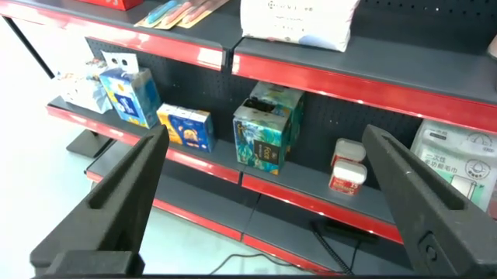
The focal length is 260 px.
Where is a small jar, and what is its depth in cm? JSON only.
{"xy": [349, 174], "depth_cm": 65.7}
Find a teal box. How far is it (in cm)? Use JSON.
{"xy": [130, 87], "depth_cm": 73.1}
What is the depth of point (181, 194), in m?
1.043
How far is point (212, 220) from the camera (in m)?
0.982
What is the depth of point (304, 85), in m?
0.435
